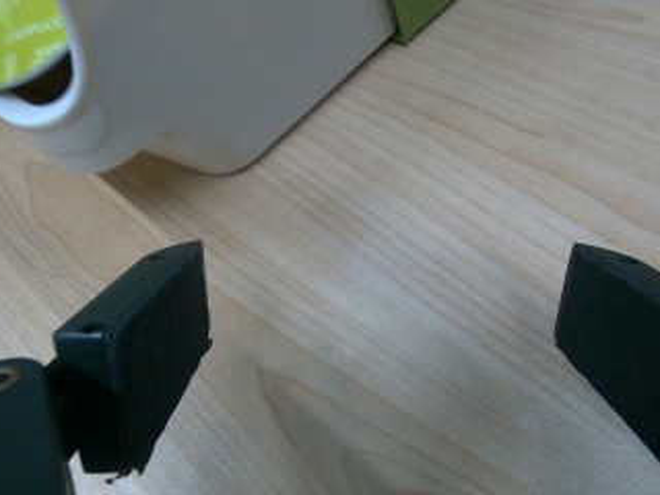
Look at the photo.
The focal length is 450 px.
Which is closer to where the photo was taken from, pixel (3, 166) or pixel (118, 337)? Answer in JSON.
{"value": "pixel (118, 337)"}
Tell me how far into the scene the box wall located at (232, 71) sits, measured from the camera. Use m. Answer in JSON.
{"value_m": 0.132}
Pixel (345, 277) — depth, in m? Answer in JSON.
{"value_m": 0.137}
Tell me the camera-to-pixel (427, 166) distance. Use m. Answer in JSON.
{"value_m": 0.160}
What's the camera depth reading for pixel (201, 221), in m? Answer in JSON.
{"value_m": 0.153}
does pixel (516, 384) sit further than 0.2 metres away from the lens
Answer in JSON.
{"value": false}
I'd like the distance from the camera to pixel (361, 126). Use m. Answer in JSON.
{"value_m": 0.173}
